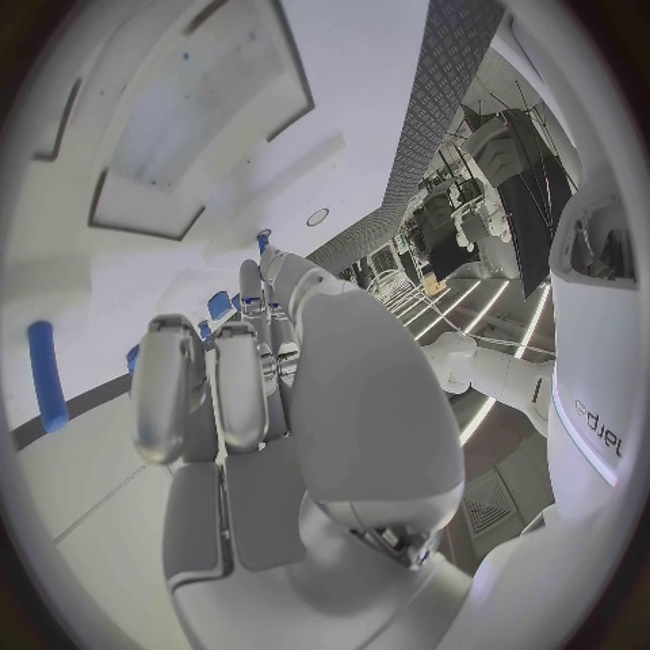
> Assess if the surface at (331, 190) is at a larger distance from the camera than the surface at (447, 364).
No.
> what depth is the surface at (362, 271) at
[cm]
72.6
> What distance separates the surface at (182, 183) from the camera? [cm]
4.3
